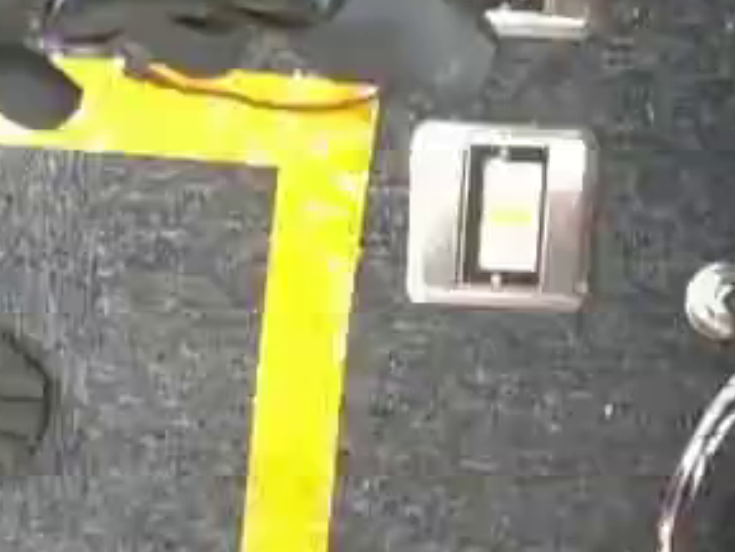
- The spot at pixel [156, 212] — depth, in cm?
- 72.3 centimeters
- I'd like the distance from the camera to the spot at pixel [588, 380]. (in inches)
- 29.1 inches
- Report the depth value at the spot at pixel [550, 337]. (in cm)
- 73.7 centimeters
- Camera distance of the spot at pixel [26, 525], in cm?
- 72.4 centimeters
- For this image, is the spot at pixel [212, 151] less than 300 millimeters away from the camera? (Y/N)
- N
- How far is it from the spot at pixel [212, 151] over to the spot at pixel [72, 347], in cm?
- 15.9 centimeters
